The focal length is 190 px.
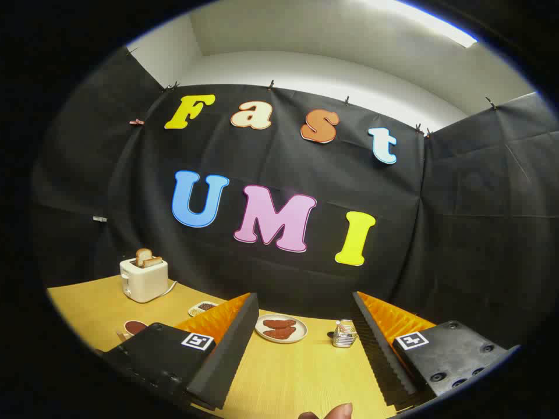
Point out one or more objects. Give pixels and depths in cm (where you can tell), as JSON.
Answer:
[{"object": "plate", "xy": [280, 328], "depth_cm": 58.0}, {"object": "bench", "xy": [292, 378]}, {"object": "toaster", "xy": [144, 279]}]

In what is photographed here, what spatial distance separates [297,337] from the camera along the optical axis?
1.744ft

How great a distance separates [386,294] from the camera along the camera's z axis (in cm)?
82.3

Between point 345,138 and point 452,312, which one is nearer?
point 452,312

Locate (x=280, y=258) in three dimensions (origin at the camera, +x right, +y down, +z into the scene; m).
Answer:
(0.000, 0.257, 0.859)

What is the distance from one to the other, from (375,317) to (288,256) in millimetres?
784

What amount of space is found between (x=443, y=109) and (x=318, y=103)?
1372 millimetres

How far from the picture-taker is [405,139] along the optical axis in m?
0.926

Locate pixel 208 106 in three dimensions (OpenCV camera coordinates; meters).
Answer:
(-0.475, -0.742, 0.980)

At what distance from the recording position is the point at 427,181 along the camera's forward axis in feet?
2.786

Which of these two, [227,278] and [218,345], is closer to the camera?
[218,345]

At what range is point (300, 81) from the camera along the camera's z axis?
1.081 m

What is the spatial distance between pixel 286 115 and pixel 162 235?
1.007m

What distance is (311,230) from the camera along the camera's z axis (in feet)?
2.854

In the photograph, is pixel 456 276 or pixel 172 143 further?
pixel 172 143

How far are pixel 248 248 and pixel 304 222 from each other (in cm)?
29.5

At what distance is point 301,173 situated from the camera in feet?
2.968

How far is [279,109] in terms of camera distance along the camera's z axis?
95.9 centimetres
